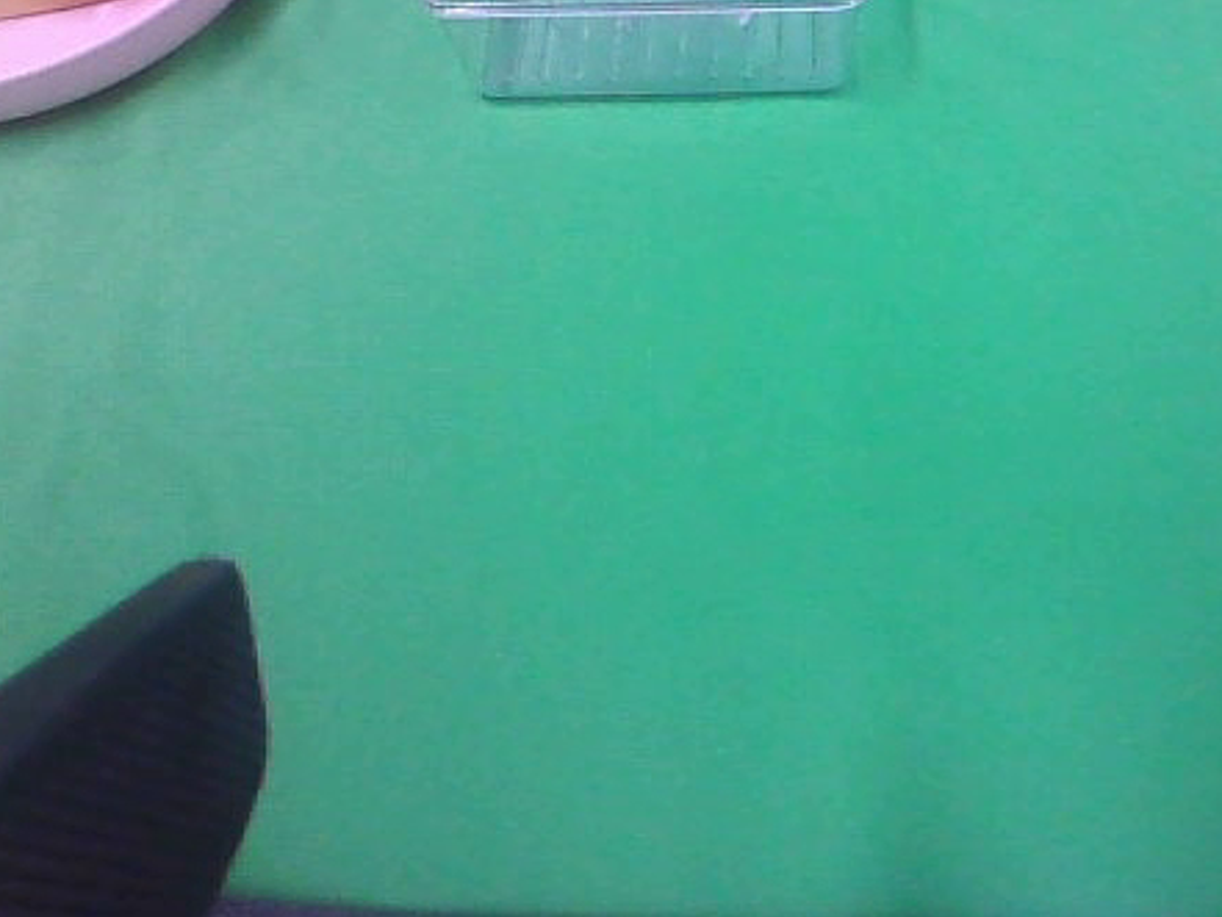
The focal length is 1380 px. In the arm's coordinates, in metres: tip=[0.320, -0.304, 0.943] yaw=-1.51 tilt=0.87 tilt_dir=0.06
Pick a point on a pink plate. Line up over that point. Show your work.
Pink plate: at (15, 67)
Where the gripper would land: (737, 884)
Offset right in the picture ≈ -0.233 m
Offset up in the picture ≈ 0.248 m
Picture right, in the arm's axes = (cos(yaw), sin(yaw)) = (cos(-1.51), sin(-1.51)) = (0.061, -0.998)
Picture up, in the arm's axes = (-sin(yaw), cos(yaw)) = (0.998, 0.061)
Move = offset right × picture right + offset up × picture up = -0.233 × (0.061, -0.998) + 0.248 × (0.998, 0.061) = (0.233, 0.248) m
New position = tip + move = (0.320, -0.304) + (0.233, 0.248) = (0.553, -0.056) m
Length of the move = √(0.233² + 0.248²) = 0.340 m
Lined up before the move (within 0.02 m)? 0.340 ≥ 0.02, so no
